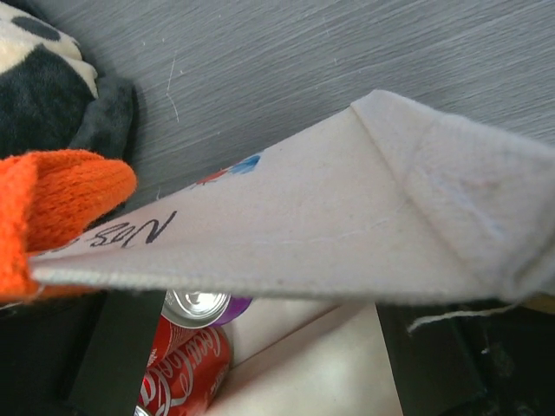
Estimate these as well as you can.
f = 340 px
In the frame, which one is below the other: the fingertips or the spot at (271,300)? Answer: The spot at (271,300).
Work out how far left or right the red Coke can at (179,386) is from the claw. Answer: Left: 2.5 inches.
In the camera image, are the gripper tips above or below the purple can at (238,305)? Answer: Above.
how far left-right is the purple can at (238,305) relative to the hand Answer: Left: 0.7 inches.
